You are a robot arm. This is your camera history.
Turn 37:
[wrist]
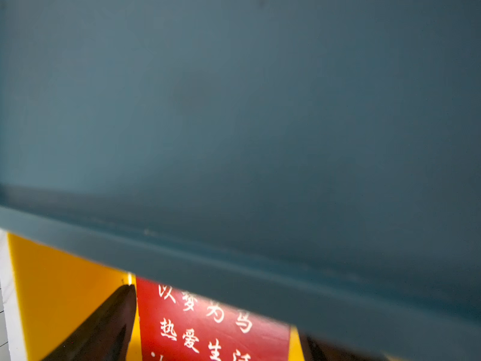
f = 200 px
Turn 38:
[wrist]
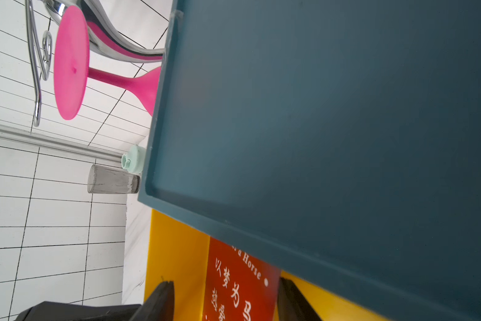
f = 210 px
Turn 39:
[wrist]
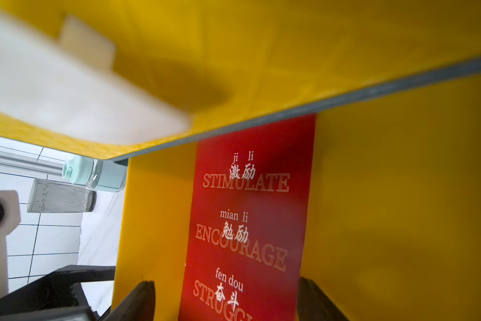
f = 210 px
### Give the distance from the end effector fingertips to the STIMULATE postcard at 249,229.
It measures 4.0 cm.

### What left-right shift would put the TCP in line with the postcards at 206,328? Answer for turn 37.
0.5 cm to the left or so.

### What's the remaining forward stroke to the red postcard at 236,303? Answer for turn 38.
The red postcard at 236,303: 2.7 cm.

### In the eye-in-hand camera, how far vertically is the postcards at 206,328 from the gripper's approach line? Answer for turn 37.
Should be 4.0 cm down.

